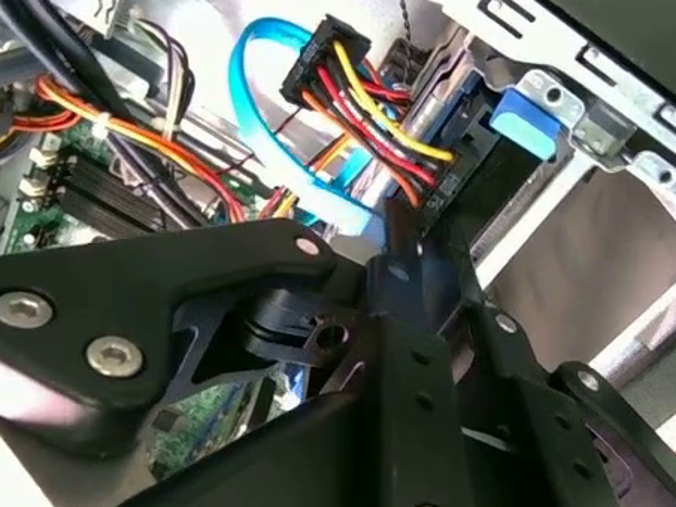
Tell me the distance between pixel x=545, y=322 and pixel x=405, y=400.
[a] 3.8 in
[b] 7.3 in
b
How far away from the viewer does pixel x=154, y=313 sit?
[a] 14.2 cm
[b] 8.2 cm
b
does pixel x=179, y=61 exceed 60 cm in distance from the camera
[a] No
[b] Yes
a
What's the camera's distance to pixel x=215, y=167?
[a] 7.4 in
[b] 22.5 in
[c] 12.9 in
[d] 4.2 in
c
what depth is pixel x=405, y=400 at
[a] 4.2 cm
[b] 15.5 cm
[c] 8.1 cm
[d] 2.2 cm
c
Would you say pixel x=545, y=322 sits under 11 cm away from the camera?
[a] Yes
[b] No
b
